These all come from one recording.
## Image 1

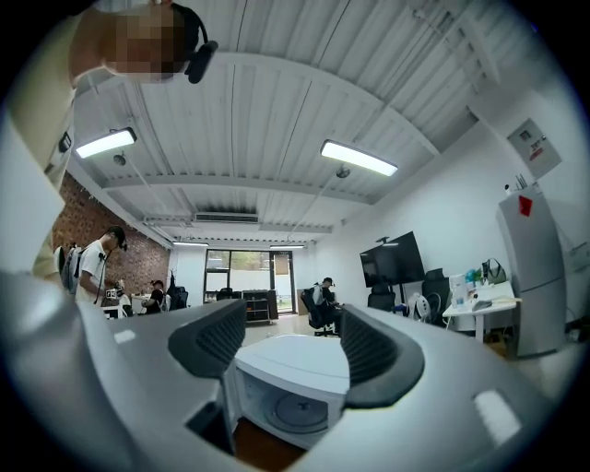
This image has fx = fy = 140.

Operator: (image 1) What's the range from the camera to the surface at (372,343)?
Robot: 2.0 inches
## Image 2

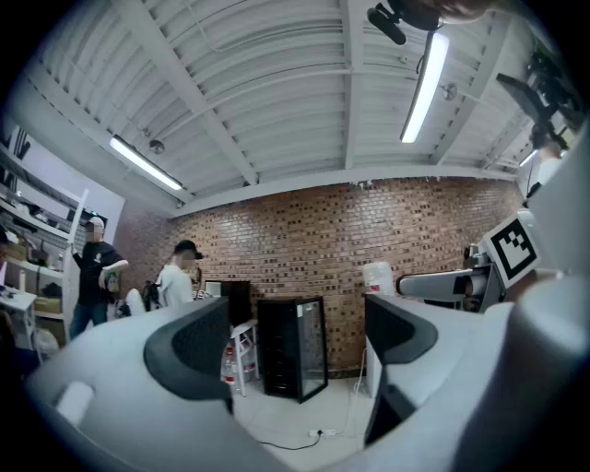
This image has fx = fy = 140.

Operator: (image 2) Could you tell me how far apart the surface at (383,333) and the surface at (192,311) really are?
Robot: 3.7 inches
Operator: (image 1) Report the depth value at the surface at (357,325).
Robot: 2.5 inches
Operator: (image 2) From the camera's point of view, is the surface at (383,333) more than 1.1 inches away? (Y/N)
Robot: Y
